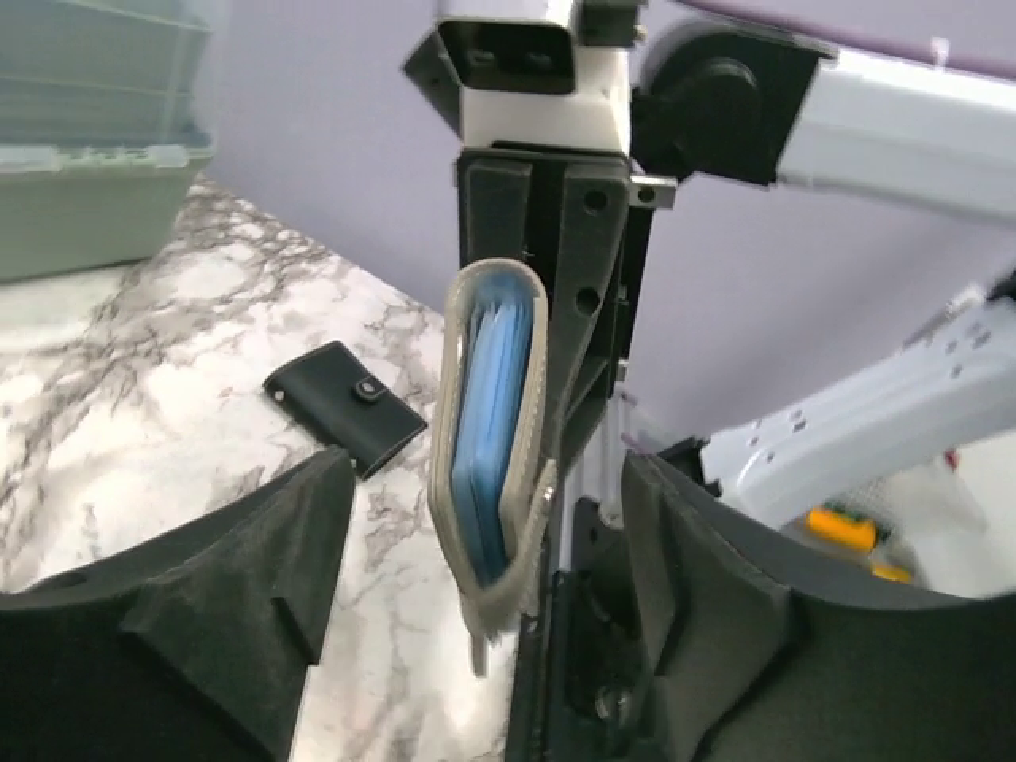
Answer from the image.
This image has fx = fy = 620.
The longest side of the small black holder is approximately 10.5 centimetres.
In this image, the depth of the small black holder is roughly 46.7 centimetres.
The depth at the credit cards is 13.8 centimetres.
